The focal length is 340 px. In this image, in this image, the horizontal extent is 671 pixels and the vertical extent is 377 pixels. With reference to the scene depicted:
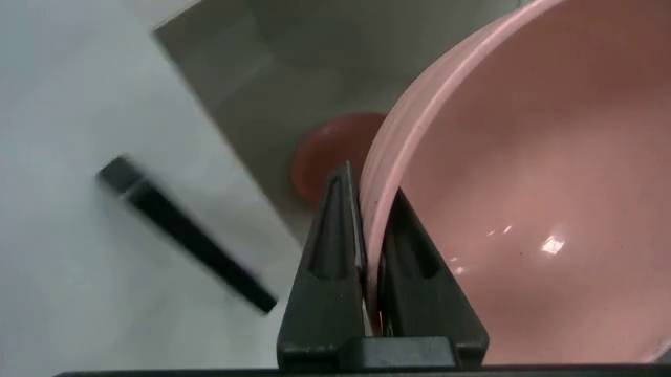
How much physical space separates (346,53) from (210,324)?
1.814 feet

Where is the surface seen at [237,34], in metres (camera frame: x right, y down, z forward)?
(-0.196, -0.326, 0.703)

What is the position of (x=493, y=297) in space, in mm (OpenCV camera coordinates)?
(72, 47, 155)

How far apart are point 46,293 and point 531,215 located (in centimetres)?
18.4

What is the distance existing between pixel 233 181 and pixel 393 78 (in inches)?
19.23

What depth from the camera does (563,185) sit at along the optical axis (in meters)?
0.15

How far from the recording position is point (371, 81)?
616 millimetres

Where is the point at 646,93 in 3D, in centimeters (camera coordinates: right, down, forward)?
(11.2, -3.6, 12.3)

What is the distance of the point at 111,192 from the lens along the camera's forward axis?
0.366ft

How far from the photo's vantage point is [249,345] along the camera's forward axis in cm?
20.0

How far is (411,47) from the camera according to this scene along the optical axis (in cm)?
51.3

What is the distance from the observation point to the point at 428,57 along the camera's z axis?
1.655 ft

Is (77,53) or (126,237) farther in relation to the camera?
(126,237)

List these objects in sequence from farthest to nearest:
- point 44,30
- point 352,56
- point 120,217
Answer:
point 352,56
point 120,217
point 44,30

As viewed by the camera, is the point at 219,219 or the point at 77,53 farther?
the point at 219,219

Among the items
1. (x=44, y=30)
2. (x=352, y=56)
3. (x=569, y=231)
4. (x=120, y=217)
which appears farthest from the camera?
(x=352, y=56)

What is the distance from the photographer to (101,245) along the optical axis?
0.379ft

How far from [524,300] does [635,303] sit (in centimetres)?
4.2

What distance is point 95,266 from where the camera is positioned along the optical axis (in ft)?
0.38

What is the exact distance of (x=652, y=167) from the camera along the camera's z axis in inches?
5.27

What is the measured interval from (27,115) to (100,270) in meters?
0.06

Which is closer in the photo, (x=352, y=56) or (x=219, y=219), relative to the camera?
(x=219, y=219)
